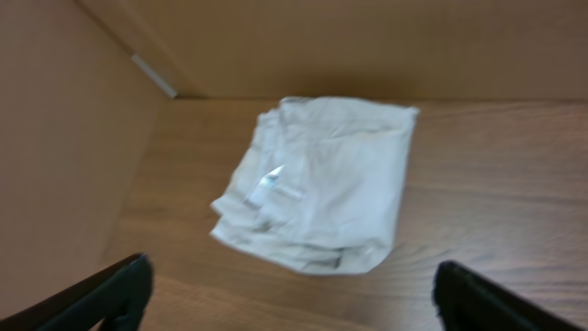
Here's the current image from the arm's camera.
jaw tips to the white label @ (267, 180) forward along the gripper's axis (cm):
35.2
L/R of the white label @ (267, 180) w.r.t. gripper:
left
